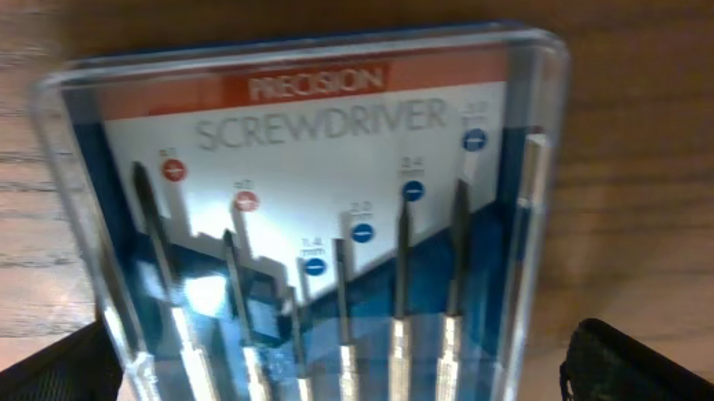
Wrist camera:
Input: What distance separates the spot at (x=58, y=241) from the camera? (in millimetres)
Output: Approx. 82 mm
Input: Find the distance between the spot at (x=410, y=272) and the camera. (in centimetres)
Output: Approx. 8 cm
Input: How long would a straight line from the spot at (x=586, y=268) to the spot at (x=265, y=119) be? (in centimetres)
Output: Approx. 7 cm
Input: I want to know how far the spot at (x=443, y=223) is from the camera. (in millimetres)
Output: Approx. 80 mm
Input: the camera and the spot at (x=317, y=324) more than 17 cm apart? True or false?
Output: False
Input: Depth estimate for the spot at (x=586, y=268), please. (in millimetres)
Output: Approx. 96 mm
